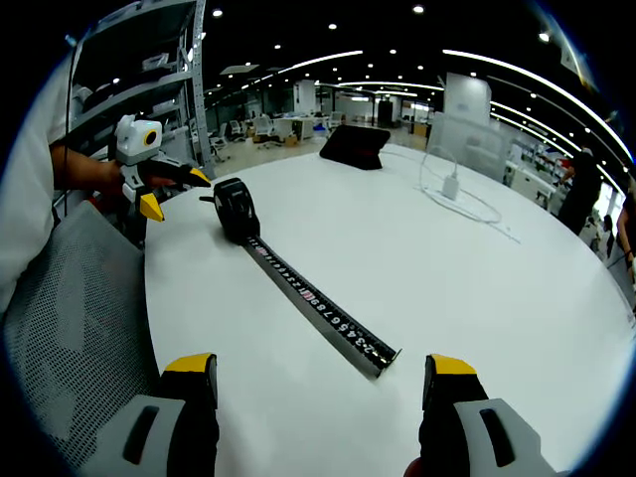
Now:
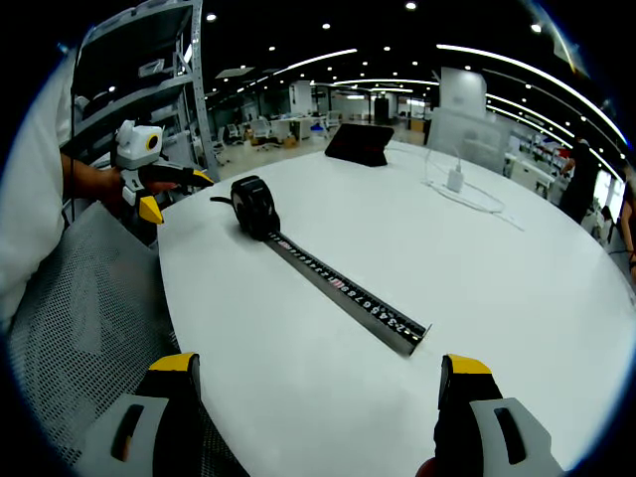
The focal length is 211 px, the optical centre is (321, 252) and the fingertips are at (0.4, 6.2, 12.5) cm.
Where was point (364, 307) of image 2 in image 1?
[331, 323]
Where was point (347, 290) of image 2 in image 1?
[317, 304]
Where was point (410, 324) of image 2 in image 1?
[379, 346]
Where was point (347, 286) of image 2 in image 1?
[317, 299]
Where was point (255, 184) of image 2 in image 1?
[235, 187]
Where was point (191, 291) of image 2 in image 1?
[168, 294]
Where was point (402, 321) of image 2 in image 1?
[372, 341]
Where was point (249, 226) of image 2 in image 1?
[228, 229]
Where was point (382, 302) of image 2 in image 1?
[351, 319]
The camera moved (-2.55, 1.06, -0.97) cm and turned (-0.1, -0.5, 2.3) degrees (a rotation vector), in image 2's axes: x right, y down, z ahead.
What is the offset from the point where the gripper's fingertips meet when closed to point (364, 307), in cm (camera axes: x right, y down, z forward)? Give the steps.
In image 1: (331, 323)
Lens distortion: small
With the camera's turn undone = (331, 323) rotated by (0.1, 0.5, -2.3) degrees = (336, 322)
Shift in x = 336 − 364 = -28 px
Pixels from centre = 336 − 321 = 15 px
Depth = (focal length × move right − pixels from centre × move ahead) ÷ shift = (211 × (-2.55) − 15 × (-0.97)) ÷ (-28) = (-538.05 − (-14.55)) ÷ (-28) = -523.5 ÷ (-28) = 18.7 cm
Right of the camera ≈ 4.0 cm
Down from the camera ≈ 5.0 cm
From the fingertips = (right, down, depth) − fingertips = (4.0, 5.0, 18.7) − (0.4, 6.2, 12.5) = (3.6, -1.2, 6.2) cm
If I closed now, would that point be between the fingertips? no
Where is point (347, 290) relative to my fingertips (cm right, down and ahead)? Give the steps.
In image 1: (317, 304)
Lens distortion: small
With the camera's turn undone = (317, 304) rotated by (0.1, 0.5, -2.3) degrees = (321, 304)
Shift in x = 321 − 347 = -26 px
Pixels from centre = 321 − 321 = 0 px
Depth = (focal length × move right − pixels from centre × move ahead) ÷ shift = (211 × (-2.55) − 0 × (-0.97)) ÷ (-26) = (-538.05 − 0) ÷ (-26) = -538.05 ÷ (-26) = 20.7 cm
Right of the camera = (x − centre x) × depth ÷ focal length = (347 − 321) × 20.7 ÷ 211 = 2.6 cm
Down from the camera = (y − centre y) × depth ÷ focal length = (290 − 252) × 20.7 ÷ 211 = 3.7 cm
From the fingertips = (right, down, depth) − fingertips = (2.6, 3.7, 20.7) − (0.4, 6.2, 12.5) = (2.2, -2.5, 8.2) cm
If I closed now, would that point be between the fingertips? no
